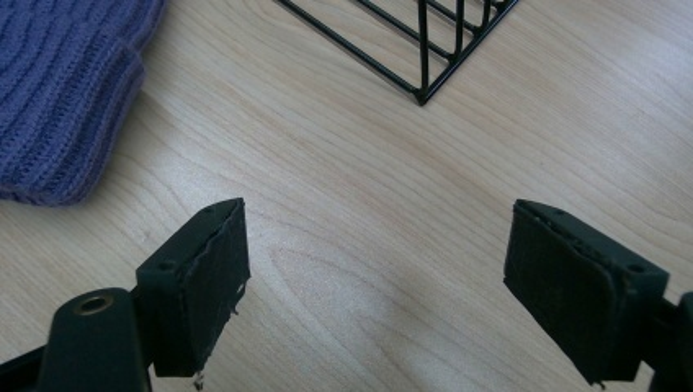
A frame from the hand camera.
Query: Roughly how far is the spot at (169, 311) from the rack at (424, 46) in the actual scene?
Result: 15.9 cm.
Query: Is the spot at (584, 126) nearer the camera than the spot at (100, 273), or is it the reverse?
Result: The spot at (100, 273).
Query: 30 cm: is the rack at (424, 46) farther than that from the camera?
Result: No.
